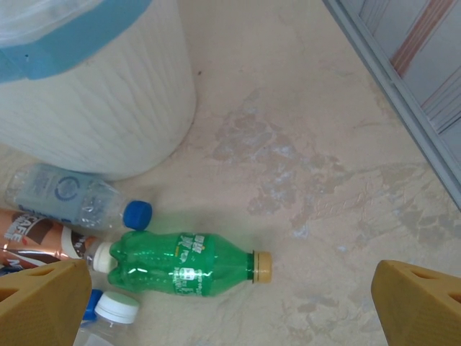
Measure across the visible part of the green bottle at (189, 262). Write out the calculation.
True span: about 5.7 cm
Edges: (188, 295), (191, 233)
Span in the image = sqrt((191 - 188)^2 + (295 - 233)^2) = 62 px
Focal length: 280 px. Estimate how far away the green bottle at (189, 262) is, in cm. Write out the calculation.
Depth = focal length * true span / span in the image = 280 * 5.7 / 62 = 25.7 cm
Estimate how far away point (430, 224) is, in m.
0.31
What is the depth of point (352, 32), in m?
0.46
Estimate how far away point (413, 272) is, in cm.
8.0
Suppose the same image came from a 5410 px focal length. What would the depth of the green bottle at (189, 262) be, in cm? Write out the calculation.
Depth = focal length * true span / span in the image = 5410 * 5.7 / 62 = 497.4 cm
